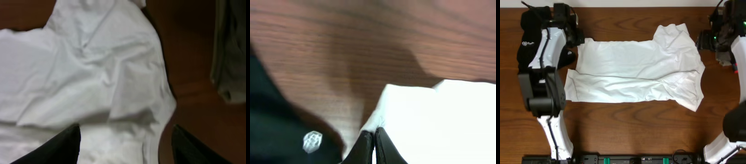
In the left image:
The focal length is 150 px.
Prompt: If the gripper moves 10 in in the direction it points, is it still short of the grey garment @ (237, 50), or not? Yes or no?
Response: no

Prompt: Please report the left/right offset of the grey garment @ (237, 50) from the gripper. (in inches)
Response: right: 6.2 in

